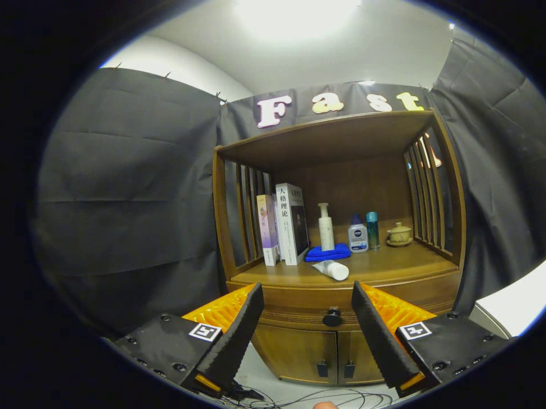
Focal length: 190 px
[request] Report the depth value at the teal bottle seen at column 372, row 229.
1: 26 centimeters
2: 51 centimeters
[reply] 2
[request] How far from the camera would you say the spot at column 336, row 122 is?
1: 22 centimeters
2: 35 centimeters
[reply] 2
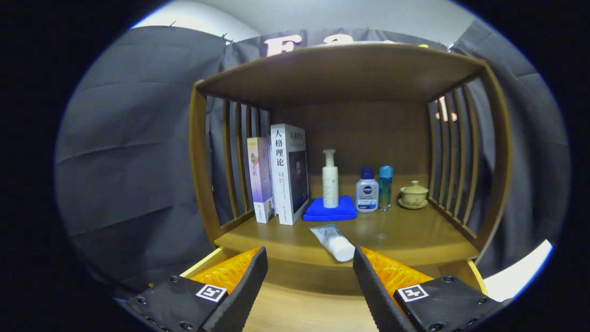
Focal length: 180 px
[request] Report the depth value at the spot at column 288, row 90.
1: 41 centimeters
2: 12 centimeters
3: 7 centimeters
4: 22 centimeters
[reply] 1
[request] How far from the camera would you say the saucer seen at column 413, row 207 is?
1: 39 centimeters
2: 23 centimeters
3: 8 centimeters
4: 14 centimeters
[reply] 1
